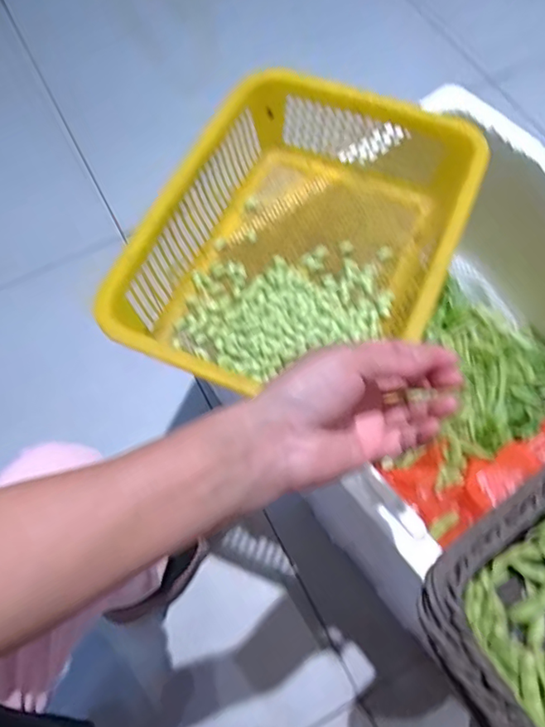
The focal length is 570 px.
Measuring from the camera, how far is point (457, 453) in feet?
1.971

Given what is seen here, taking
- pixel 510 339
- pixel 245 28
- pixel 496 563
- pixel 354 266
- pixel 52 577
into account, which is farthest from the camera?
pixel 245 28

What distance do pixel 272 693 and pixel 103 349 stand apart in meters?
0.678

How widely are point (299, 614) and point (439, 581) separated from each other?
40.7cm

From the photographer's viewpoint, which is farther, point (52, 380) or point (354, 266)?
point (52, 380)

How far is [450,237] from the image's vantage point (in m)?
0.502

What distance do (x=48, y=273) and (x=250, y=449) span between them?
2.667 feet

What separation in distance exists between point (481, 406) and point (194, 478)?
0.527m

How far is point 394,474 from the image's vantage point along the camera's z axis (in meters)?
0.619

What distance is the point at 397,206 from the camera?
628mm

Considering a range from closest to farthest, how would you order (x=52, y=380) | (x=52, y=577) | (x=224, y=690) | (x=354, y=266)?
1. (x=52, y=577)
2. (x=354, y=266)
3. (x=224, y=690)
4. (x=52, y=380)

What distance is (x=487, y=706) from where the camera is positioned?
1.163 feet

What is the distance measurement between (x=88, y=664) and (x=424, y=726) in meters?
0.416

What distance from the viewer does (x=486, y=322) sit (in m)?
0.814

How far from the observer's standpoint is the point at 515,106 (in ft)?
3.684

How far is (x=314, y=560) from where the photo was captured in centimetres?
75.3

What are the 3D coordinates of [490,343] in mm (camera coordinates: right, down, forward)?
(307, -29, 796)

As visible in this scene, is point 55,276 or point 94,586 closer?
point 94,586

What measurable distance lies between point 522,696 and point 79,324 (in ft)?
2.955

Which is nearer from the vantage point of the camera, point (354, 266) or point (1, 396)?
point (354, 266)

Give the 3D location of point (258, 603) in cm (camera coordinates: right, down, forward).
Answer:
(-1.9, 31.5, 74.3)

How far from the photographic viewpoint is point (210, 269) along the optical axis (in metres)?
0.588

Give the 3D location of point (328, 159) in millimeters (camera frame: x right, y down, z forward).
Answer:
(64, -235, 651)
